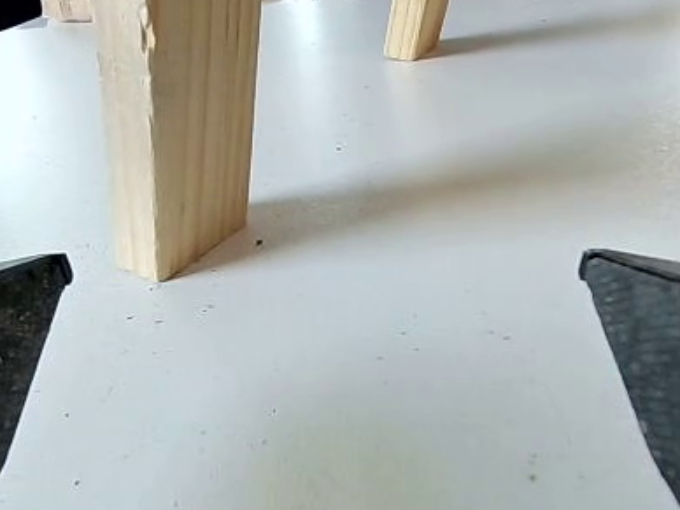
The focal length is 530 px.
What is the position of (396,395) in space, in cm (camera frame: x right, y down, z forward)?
(1.2, 3.1, 11.9)

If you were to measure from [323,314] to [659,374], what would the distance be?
7.9cm

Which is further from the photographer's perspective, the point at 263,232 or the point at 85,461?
the point at 263,232

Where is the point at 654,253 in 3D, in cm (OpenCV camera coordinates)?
(8.5, -0.1, 15.0)

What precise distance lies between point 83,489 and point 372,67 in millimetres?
293

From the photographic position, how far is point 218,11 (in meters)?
0.14

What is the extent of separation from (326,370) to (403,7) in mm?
280

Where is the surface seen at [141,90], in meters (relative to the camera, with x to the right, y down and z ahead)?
(-0.052, -0.043, 0.134)

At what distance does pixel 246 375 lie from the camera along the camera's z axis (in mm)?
125

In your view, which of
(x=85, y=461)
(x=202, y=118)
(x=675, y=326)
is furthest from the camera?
(x=202, y=118)

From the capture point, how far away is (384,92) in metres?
0.29

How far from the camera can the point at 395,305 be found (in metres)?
0.14

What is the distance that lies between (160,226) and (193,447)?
68mm

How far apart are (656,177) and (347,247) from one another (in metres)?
0.11

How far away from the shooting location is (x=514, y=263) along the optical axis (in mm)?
155

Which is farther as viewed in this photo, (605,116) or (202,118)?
(605,116)

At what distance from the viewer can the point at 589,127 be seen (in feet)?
0.76

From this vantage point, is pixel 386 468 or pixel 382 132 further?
pixel 382 132

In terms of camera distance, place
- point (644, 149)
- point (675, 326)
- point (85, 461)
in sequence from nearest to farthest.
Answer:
point (675, 326), point (85, 461), point (644, 149)

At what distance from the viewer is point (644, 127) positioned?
8.97 inches

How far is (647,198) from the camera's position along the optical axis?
18.0 centimetres

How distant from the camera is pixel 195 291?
0.501 ft

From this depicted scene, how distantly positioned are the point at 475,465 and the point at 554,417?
2.1 centimetres
